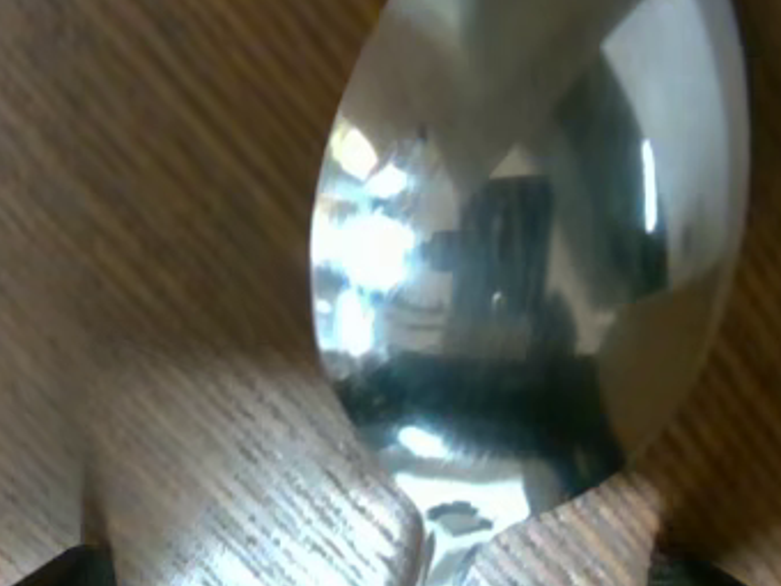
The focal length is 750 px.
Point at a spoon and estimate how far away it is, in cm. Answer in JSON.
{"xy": [529, 212], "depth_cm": 7.7}
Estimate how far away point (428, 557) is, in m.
0.096
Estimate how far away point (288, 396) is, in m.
0.090
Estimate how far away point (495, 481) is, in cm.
8.7
